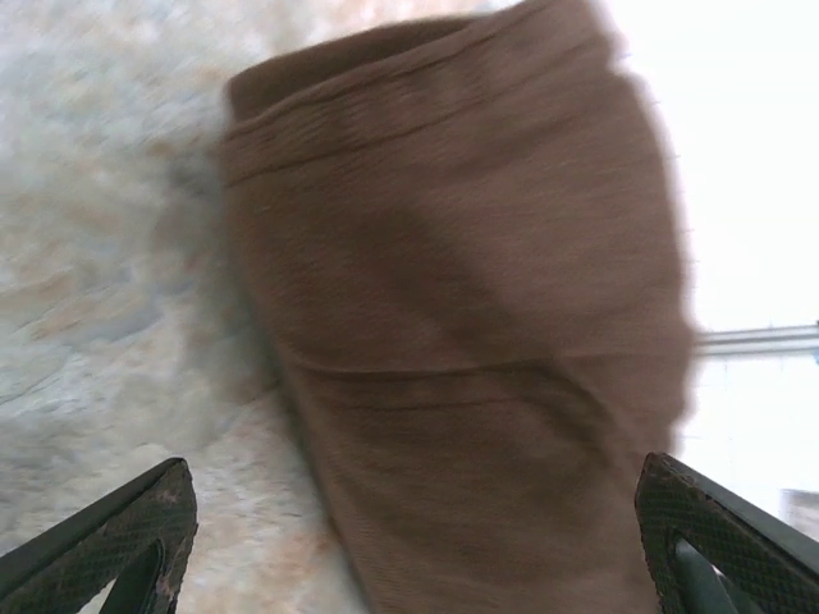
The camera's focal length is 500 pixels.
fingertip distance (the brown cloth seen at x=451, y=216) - 5.2 centimetres
